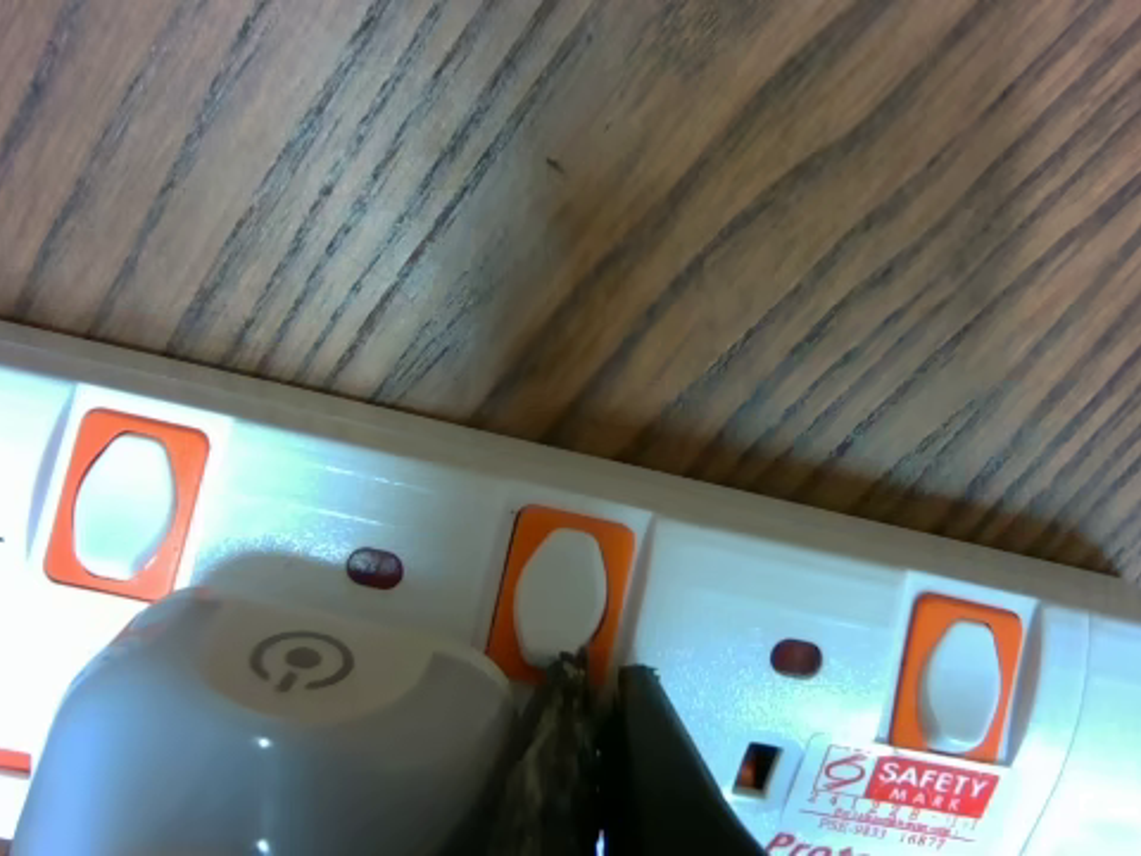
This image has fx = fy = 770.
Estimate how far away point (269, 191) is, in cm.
10.5
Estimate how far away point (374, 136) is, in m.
0.104
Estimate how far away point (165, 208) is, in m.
0.105
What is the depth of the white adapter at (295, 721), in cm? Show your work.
True size ≈ 4.4 cm
Endpoints: (53, 721), (514, 721)
Size in pixels = 514 − 53 = 461 px
Depth = focal length × true size ÷ size in pixels = 770 × 4.4 ÷ 461 = 7.3 cm
